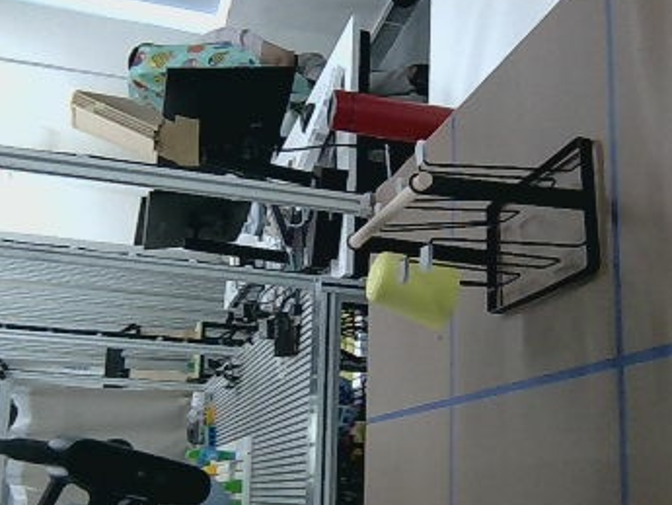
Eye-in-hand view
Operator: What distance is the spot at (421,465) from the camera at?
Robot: 1.110 meters
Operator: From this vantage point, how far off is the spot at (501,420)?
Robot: 0.921 meters
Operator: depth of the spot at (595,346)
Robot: 0.768 meters
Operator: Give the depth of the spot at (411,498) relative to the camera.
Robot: 1.133 meters
